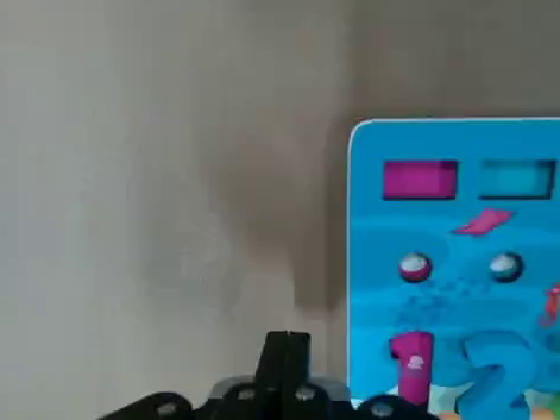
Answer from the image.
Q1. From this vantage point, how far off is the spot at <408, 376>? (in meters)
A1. 0.180 m.

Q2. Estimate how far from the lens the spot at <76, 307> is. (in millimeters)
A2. 191 mm.

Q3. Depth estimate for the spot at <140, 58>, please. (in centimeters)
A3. 15.6 cm.

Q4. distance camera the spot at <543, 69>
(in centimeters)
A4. 14.2 cm.

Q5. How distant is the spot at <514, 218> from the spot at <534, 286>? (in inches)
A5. 1.1 in.

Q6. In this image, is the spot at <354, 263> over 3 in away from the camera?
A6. Yep.

